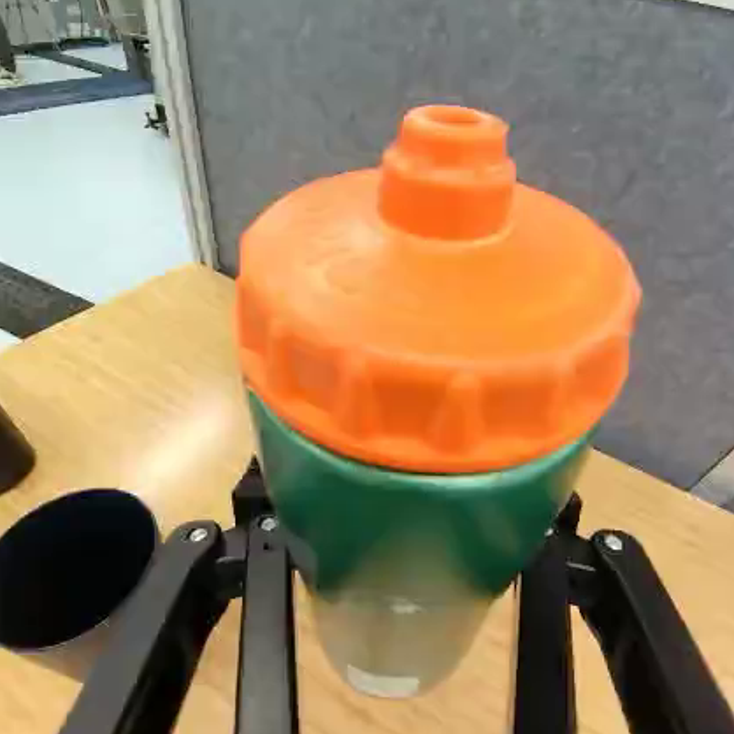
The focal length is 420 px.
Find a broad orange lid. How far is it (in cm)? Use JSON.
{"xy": [438, 313], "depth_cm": 5.5}
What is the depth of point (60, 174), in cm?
251.5
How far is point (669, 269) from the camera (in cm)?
43.5
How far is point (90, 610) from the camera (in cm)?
29.7
